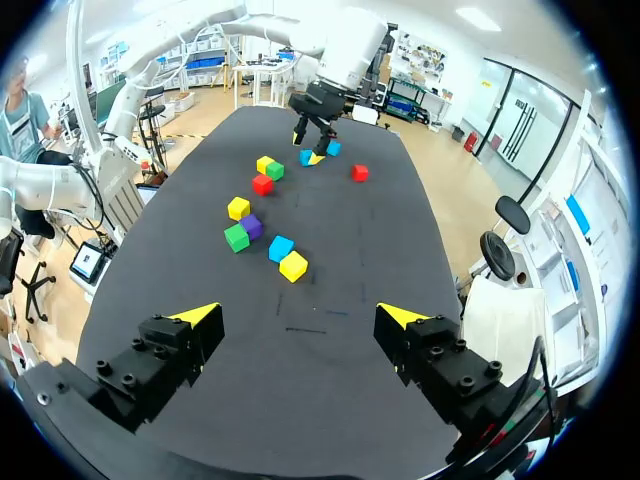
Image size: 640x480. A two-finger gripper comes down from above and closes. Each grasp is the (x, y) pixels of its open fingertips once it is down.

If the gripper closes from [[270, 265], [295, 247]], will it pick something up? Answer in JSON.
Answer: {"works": true}

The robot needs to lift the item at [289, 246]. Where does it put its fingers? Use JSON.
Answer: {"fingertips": [[271, 270], [301, 252]]}

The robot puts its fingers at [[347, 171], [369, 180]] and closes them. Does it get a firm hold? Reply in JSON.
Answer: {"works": true}

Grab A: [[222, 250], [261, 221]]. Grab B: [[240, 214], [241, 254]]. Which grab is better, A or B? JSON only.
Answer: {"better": "A", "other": "blocked"}

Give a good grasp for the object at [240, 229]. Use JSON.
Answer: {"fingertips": [[230, 224], [259, 249]]}

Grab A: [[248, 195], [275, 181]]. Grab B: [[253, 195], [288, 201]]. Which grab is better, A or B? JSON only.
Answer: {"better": "A", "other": "slips"}

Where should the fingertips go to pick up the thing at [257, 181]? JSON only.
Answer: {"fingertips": [[248, 190], [276, 185]]}

